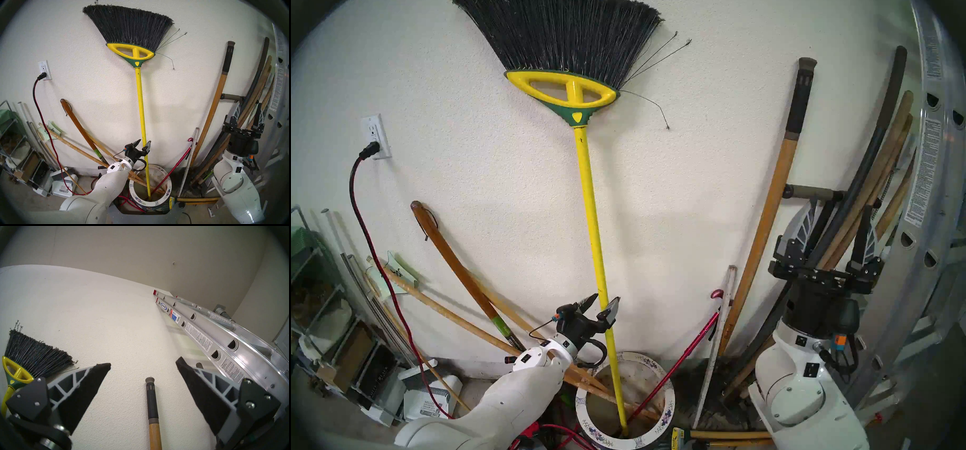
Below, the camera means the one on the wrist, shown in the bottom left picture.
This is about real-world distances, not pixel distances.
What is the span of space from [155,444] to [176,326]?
905mm

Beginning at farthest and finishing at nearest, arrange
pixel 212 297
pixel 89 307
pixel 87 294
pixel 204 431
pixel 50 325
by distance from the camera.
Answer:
pixel 212 297 → pixel 87 294 → pixel 89 307 → pixel 50 325 → pixel 204 431

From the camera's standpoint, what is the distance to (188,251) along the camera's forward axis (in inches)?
63.54

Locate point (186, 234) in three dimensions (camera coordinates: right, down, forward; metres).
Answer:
(0.657, -1.620, 1.435)

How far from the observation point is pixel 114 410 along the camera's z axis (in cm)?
37.3

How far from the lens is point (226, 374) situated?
1.145 ft

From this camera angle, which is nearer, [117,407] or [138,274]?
[117,407]

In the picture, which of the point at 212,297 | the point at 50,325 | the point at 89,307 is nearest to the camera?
the point at 50,325

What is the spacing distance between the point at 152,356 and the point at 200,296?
2118 millimetres

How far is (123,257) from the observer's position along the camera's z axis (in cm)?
163.9

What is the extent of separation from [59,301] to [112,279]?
1065 mm

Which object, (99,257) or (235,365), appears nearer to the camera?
(235,365)

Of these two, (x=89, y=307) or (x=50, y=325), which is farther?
(x=89, y=307)

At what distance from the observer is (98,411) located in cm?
35.5

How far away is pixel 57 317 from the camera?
0.645m

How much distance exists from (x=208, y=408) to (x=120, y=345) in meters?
0.591

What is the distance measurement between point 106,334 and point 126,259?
5.249 feet

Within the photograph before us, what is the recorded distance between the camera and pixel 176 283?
1988 mm

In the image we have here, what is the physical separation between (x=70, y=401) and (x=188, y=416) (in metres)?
0.515

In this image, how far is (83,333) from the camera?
24.22 inches

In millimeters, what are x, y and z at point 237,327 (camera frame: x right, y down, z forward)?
(603, -69, 654)

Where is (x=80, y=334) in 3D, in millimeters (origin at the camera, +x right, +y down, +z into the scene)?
(-363, -19, 601)

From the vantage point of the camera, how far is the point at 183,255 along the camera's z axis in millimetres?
1655
